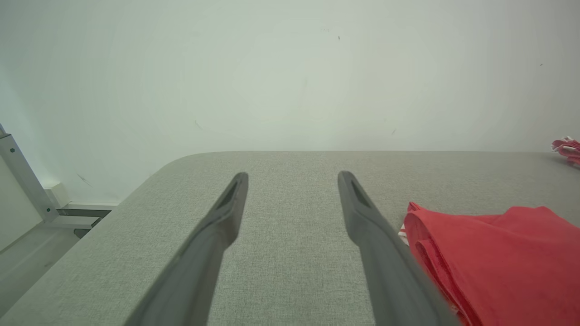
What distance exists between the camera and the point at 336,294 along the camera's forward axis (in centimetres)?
21.2

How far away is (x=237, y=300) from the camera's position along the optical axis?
21.1 centimetres

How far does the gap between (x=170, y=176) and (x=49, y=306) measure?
0.262 m

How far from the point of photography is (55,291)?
0.228 m

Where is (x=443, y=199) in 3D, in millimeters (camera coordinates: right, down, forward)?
(225, 40, 319)

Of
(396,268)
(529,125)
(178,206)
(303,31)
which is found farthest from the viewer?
(529,125)

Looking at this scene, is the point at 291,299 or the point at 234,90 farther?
the point at 234,90

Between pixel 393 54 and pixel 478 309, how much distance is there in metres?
0.586

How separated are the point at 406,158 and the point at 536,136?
563mm

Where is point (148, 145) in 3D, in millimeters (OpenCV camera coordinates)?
(-447, -86, 690)

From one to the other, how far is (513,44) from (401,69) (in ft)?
0.982

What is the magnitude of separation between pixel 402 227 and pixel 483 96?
1.956 feet

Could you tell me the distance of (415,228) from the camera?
240 millimetres

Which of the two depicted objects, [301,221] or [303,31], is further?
[303,31]

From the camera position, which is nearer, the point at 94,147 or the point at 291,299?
the point at 291,299

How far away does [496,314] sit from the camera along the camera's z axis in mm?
161

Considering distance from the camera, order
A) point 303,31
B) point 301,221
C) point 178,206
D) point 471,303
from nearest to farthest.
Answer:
point 471,303 < point 301,221 < point 178,206 < point 303,31

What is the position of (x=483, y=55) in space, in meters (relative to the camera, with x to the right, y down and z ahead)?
(0.510, -0.308, 0.557)

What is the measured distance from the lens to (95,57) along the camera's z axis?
0.585 metres

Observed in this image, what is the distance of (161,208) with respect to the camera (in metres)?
0.336

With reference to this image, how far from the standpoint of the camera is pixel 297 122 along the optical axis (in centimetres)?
64.5

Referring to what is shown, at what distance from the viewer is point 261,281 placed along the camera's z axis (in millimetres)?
225

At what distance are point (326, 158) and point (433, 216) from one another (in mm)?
250
